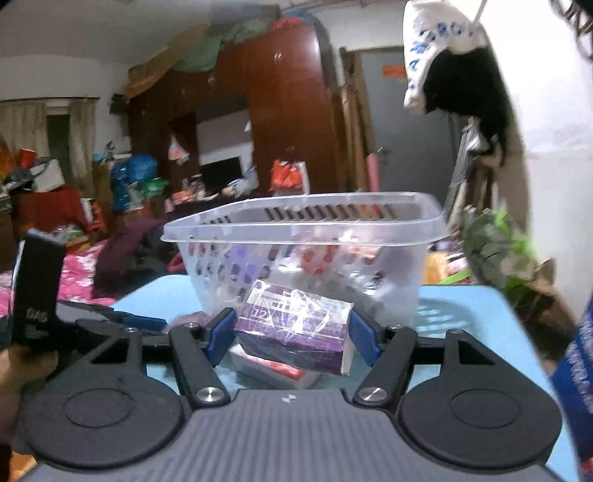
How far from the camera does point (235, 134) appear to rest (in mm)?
3017

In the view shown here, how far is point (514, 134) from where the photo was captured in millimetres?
788

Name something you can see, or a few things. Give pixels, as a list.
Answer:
- clear perforated basket (296, 225)
- red packet (275, 367)

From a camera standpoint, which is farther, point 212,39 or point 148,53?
point 148,53

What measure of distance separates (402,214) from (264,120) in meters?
2.363

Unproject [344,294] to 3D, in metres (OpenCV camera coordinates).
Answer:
(0.040, 0.038, 0.228)

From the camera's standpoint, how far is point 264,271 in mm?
249

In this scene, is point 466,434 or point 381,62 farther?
point 381,62

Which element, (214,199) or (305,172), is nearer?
(305,172)

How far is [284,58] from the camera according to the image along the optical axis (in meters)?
2.084

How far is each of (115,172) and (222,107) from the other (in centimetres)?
154.6

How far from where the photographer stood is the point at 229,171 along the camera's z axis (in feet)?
9.560

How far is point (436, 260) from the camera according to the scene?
1.002 metres

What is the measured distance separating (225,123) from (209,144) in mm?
358

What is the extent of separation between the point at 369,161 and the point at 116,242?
221.9 centimetres

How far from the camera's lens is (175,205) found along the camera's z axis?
2978 millimetres

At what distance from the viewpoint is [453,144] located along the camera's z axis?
2125 mm

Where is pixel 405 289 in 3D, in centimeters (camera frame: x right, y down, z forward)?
(9.1, 3.4, 21.8)
